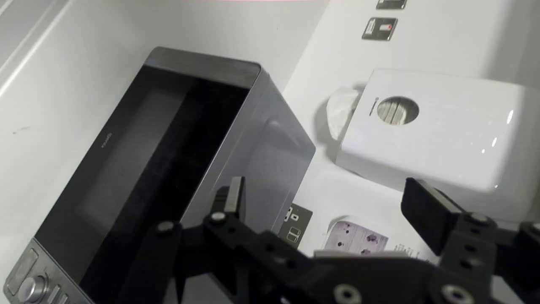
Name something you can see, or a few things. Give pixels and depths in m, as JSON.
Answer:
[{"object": "panel", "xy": [44, 275], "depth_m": 0.407}]

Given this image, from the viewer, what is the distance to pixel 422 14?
87.8 centimetres

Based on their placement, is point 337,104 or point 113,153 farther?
point 337,104

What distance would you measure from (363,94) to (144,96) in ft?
1.383

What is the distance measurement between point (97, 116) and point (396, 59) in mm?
742

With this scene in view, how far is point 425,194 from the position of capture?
14.5 cm

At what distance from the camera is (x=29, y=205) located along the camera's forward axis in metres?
0.456

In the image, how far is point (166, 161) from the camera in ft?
1.331

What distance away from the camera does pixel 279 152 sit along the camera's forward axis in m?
0.469

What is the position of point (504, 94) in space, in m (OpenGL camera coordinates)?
(0.409, 0.101, -0.542)

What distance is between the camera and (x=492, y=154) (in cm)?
51.5

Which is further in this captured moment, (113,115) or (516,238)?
(113,115)

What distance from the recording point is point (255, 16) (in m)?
0.752

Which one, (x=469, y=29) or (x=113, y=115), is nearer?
(x=113, y=115)

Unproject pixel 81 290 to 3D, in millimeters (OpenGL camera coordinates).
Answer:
(-229, -167, -373)

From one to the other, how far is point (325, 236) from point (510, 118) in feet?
1.419

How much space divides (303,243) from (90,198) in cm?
47.3

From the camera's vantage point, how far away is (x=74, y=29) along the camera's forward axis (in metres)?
0.449
